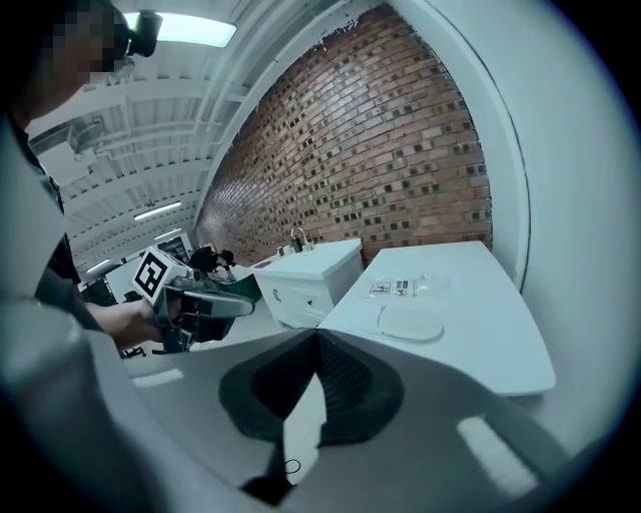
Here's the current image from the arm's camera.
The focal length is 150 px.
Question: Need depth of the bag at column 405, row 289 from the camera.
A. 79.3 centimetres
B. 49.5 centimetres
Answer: B.

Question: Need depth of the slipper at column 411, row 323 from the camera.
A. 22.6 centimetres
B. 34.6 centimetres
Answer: B.

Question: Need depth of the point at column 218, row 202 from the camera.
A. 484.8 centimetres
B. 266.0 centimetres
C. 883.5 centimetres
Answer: B.

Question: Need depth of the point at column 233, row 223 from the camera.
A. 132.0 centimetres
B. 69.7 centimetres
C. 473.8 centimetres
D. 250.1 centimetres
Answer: D.

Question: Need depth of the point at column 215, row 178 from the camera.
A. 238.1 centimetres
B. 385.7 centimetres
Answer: A.

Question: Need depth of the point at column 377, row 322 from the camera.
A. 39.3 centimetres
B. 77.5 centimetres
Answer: A.

